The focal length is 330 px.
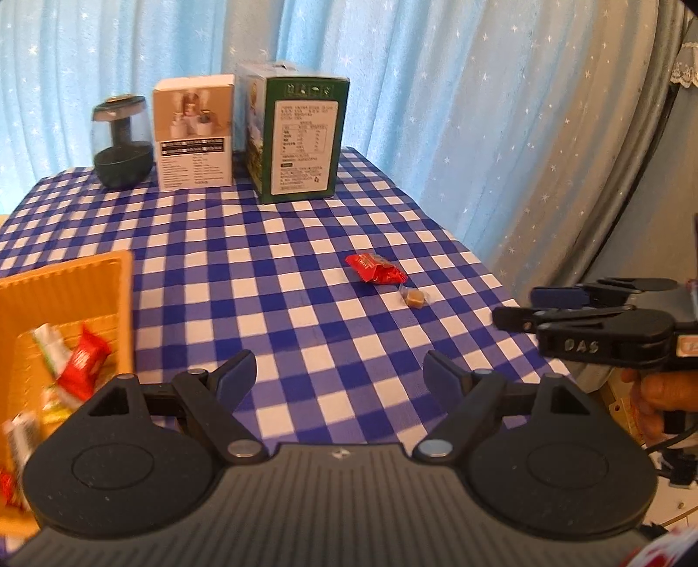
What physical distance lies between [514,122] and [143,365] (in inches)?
39.35

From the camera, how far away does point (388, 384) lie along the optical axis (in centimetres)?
30.0

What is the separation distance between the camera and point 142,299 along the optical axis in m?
0.32

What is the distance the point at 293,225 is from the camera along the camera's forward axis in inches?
18.15

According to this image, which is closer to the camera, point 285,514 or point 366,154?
point 285,514

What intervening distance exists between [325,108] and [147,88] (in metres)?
0.54

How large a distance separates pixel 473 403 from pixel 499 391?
1.2 centimetres

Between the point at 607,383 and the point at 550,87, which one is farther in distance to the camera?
the point at 607,383

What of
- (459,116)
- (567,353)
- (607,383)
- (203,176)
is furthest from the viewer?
(607,383)

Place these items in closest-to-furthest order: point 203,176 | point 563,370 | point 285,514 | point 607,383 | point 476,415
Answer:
point 285,514 < point 476,415 < point 563,370 < point 203,176 < point 607,383

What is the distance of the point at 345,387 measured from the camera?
0.958ft

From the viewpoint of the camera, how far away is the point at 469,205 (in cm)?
92.0

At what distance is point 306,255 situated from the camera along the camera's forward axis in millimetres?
419

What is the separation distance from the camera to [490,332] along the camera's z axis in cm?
37.0

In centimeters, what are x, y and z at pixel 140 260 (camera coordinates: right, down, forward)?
(-25.8, -2.1, 36.3)

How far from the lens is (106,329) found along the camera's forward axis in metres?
0.28

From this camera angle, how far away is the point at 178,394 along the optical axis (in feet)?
0.26

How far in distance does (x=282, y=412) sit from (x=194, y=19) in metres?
0.86

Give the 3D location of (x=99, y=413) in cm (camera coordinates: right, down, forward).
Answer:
(-6.7, 3.8, 6.7)

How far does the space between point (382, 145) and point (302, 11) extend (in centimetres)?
42.2

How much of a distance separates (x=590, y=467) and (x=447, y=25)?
0.87 meters

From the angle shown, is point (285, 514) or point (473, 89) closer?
point (285, 514)

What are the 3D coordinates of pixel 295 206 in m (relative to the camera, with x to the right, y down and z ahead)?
(-0.070, -0.111, 0.506)
